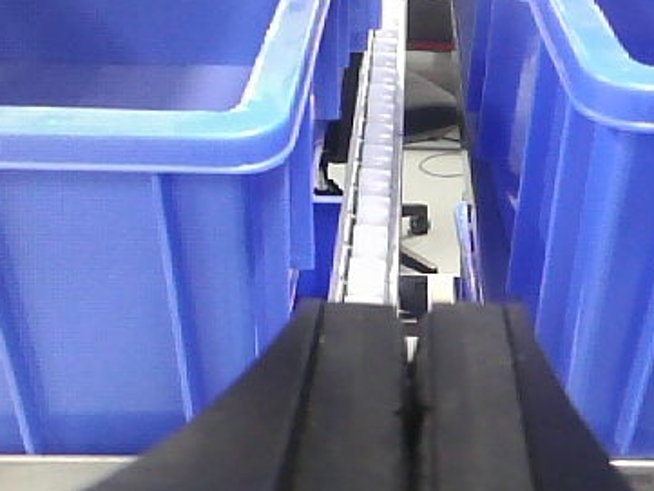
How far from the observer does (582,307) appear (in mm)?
325

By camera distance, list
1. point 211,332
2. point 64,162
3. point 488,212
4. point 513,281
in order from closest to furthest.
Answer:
point 64,162, point 211,332, point 513,281, point 488,212

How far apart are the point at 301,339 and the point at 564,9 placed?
0.247 m

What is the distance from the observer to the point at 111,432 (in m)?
0.373

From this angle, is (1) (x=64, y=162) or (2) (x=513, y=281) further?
(2) (x=513, y=281)

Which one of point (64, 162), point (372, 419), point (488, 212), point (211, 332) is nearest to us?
point (372, 419)

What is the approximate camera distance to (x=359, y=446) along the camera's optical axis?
3.40 inches

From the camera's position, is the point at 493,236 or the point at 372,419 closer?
the point at 372,419

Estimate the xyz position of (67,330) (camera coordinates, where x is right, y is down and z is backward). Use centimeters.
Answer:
(-9.5, 3.1, -34.2)

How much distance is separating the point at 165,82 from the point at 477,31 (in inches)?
10.12

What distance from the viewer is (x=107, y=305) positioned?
332 millimetres

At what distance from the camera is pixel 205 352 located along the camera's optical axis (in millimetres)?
345

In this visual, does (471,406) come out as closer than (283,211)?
Yes

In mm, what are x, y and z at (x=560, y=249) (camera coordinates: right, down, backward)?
(89, 2, -337)

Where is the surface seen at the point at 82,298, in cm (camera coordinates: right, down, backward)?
(-8.7, 1.8, -33.2)

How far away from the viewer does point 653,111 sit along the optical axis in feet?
0.860

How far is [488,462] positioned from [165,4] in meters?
0.680

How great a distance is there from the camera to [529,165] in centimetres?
40.2

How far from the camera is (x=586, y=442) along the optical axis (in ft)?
0.291

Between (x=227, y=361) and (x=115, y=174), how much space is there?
0.092 meters

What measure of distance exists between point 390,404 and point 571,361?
0.866 feet

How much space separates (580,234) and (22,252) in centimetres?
19.7

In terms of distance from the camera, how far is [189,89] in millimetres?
715
